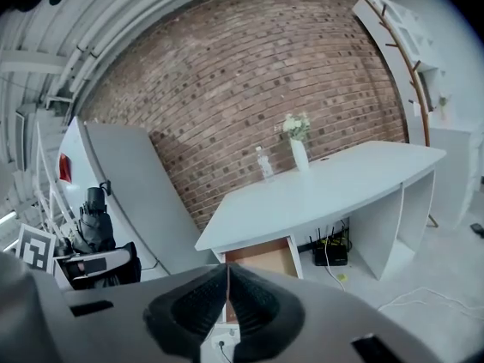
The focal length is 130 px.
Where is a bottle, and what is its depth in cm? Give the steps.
Position in the image: (262, 163)
Opposite edges: (257, 145), (269, 176)
Size in pixels = sqrt((269 - 257)^2 + (176 - 145)^2) = 33 px
Physical size: about 19.0 cm
Distance = focal length * physical size / size in pixels = 130 * 19.0 / 33 = 74.8 cm
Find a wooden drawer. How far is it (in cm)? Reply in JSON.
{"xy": [258, 257], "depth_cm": 55.7}
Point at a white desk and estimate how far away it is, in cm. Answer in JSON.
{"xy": [325, 188], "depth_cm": 42.0}
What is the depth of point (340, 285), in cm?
59.3
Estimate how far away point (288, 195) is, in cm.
51.2
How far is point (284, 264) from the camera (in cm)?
48.4
